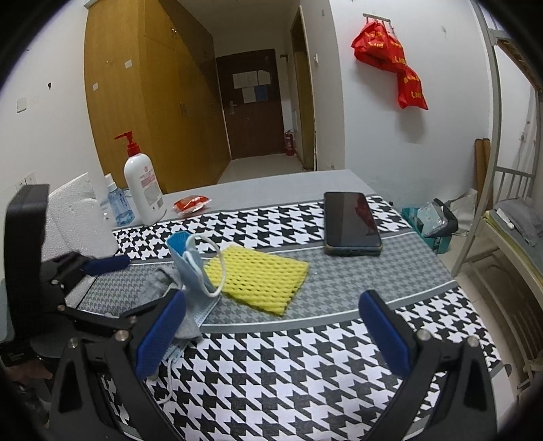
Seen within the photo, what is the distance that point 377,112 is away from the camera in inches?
40.01

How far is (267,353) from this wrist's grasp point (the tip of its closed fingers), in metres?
0.08

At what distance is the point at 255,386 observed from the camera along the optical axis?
133 millimetres

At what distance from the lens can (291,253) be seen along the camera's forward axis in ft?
0.87

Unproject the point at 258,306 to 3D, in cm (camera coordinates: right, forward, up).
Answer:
(-1.3, 19.5, -7.4)

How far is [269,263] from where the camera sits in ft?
0.78

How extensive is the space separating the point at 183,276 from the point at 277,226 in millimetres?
178

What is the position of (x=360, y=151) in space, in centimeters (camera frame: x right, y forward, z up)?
(56.7, 117.2, 50.7)

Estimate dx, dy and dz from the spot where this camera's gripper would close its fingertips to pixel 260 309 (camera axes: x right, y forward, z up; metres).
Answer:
(-0.012, 0.071, -0.043)

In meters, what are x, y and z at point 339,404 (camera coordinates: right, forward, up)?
(0.052, 0.110, -0.131)

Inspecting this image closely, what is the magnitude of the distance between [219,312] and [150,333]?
13.7 cm

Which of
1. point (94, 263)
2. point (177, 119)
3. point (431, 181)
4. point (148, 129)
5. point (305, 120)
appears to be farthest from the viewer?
point (305, 120)

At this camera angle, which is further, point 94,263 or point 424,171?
point 424,171

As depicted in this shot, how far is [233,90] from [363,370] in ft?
13.07

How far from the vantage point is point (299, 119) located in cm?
258.2

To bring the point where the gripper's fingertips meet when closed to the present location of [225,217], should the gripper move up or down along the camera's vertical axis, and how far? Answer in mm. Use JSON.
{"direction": "up", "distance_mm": 60}

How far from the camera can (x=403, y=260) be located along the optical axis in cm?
22.5

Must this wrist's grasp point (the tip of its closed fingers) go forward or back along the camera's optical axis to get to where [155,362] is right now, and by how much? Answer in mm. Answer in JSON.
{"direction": "back", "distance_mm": 63}

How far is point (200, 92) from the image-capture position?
2.11 m

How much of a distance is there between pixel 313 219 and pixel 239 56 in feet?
12.81

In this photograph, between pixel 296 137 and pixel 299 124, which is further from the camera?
pixel 296 137

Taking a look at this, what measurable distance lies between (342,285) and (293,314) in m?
0.06

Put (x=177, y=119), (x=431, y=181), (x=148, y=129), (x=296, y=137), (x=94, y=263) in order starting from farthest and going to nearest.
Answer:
(x=296, y=137) → (x=177, y=119) → (x=431, y=181) → (x=148, y=129) → (x=94, y=263)

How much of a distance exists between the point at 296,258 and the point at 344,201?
0.15 m

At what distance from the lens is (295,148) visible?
3.42 metres

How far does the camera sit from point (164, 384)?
131 mm

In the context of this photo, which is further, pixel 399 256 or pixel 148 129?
pixel 148 129
